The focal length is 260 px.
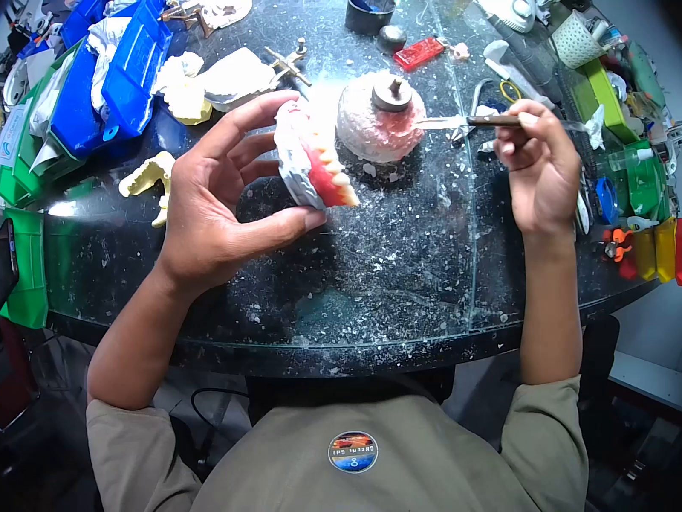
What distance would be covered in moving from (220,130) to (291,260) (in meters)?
0.125

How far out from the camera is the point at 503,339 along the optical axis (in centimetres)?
24.9

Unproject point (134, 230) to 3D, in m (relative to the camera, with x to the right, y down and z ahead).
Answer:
(-0.208, -0.024, 0.203)

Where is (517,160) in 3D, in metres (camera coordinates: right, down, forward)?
(0.166, -0.088, 0.192)

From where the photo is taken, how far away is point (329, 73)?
0.219 meters

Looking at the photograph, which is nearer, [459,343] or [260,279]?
[260,279]

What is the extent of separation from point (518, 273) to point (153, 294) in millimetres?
346

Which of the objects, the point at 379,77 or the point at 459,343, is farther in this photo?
the point at 459,343

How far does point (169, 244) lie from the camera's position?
0.136m

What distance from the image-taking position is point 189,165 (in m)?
0.122

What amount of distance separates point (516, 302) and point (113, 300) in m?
0.451

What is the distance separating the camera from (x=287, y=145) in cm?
12.7

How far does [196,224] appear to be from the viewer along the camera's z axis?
0.423ft

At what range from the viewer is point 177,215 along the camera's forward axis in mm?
129

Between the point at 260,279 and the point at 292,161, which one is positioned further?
the point at 260,279

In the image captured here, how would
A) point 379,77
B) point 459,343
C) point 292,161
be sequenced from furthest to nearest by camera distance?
point 459,343 → point 379,77 → point 292,161

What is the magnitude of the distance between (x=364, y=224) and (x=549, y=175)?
0.529ft

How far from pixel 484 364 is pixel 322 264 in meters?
1.188

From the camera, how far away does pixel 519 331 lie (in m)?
0.251

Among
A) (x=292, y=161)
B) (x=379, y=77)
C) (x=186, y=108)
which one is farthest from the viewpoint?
(x=186, y=108)

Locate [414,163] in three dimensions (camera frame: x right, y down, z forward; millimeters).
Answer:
(69, -87, 229)

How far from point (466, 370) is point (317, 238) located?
114.7cm

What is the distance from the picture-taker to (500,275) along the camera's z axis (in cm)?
24.5
